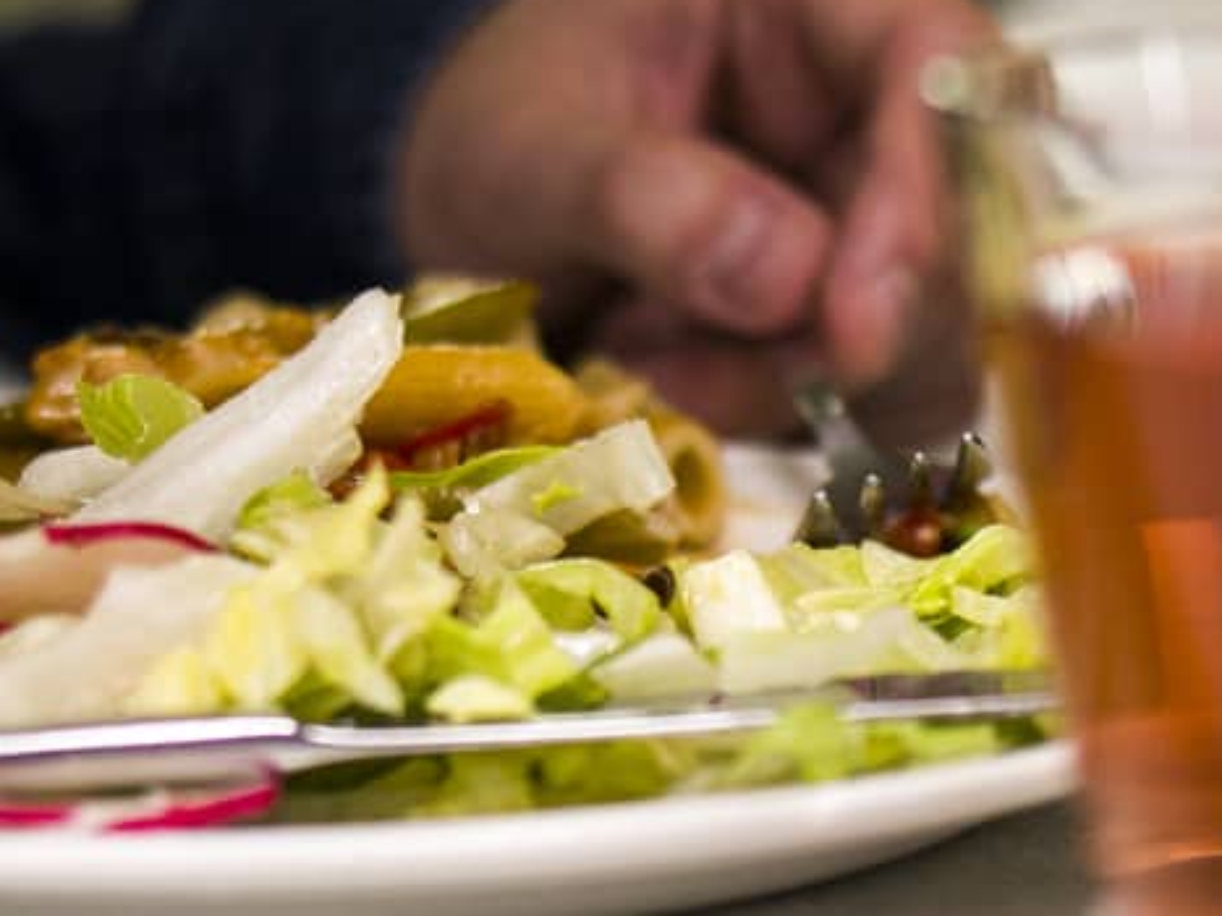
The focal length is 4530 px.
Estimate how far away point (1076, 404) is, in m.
0.516
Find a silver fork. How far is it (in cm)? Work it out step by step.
Pixel: (875, 475)
Edges: (788, 396), (951, 509)
Size in pixels = √((951 − 788)² + (509 − 396)²) = 198 px
True size ≈ 3.1 cm
Depth = focal length × true size ÷ size in pixels = 4530 × 3.1 ÷ 198 = 70.9 cm
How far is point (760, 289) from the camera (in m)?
0.842
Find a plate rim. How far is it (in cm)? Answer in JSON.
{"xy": [236, 851], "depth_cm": 52.6}
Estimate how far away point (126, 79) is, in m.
1.068
